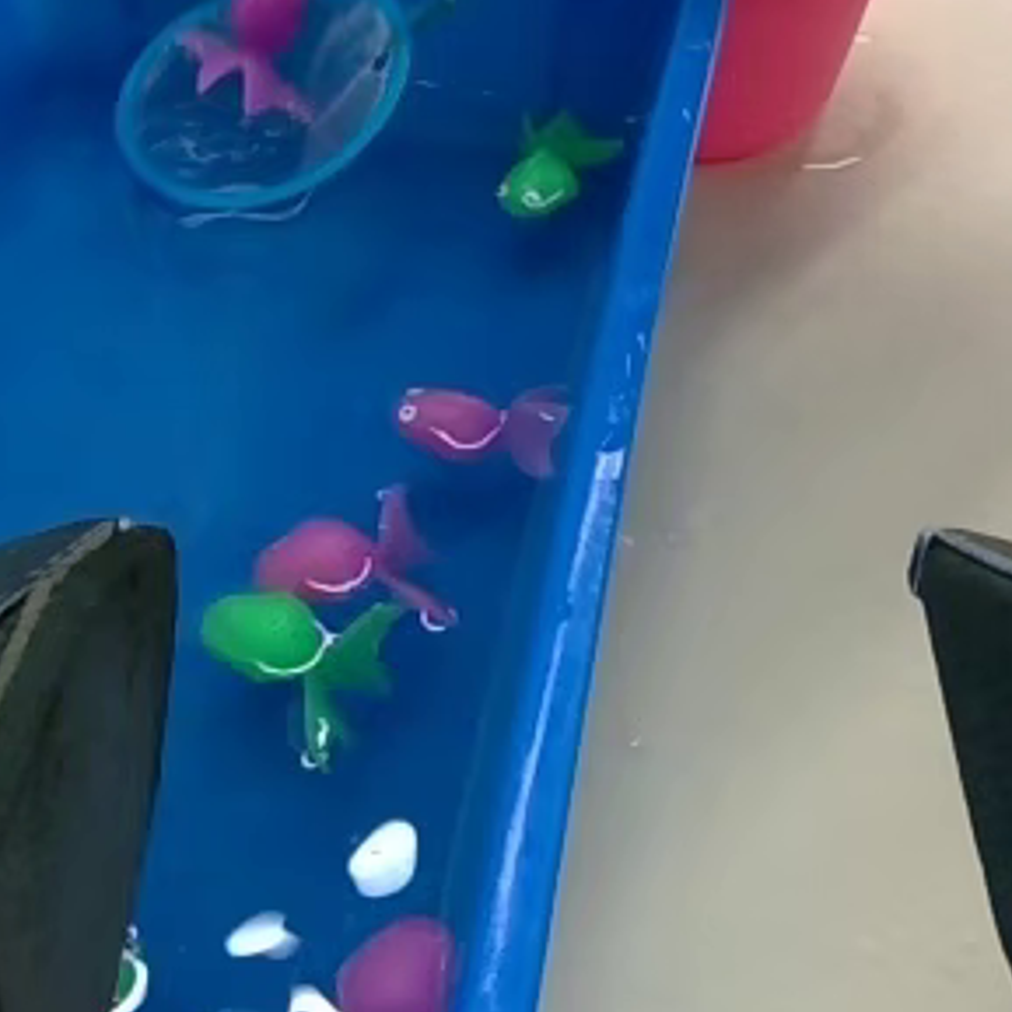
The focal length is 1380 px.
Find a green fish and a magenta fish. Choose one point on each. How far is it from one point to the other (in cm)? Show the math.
Green fish: pixel (537, 187), depth ≈ 34.0 cm
Magenta fish: pixel (446, 421), depth ≈ 30.2 cm
Gap in the image plane ≈ 6.3 cm
Depth gap = 34.0 − 30.2 = 3.8 cm
Total distance = √(gap in the image plane² + depth gap²) = √(6.3² + 3.8²) = 7.4 cm
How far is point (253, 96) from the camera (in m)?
0.352
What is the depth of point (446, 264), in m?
0.339
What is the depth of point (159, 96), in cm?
35.7
